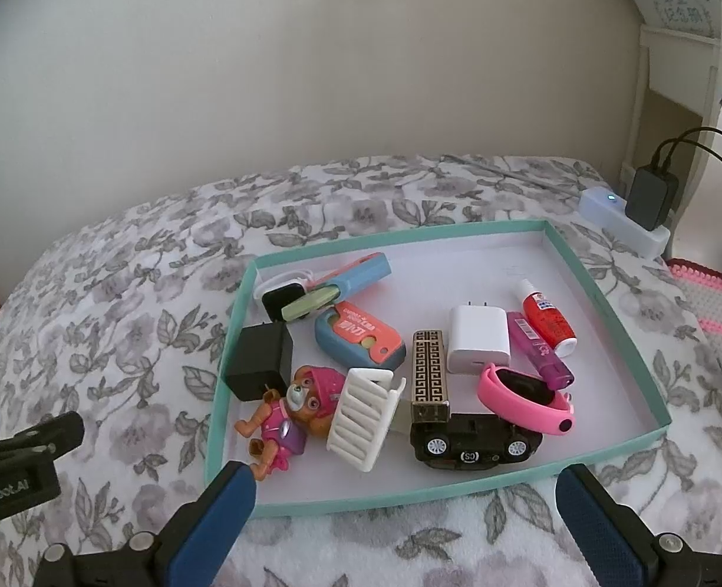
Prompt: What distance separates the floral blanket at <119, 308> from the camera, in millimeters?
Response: It's 394 mm away.

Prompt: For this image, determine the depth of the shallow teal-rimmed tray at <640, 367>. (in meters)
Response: The camera is 0.191 m from the shallow teal-rimmed tray at <640, 367>.

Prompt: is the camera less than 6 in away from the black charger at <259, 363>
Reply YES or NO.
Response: NO

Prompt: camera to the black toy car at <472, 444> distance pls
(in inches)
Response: 6.8 in or so.

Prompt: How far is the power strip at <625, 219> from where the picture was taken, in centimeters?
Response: About 32.2 cm.

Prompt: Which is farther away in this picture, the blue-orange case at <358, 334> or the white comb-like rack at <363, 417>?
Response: The blue-orange case is further away.

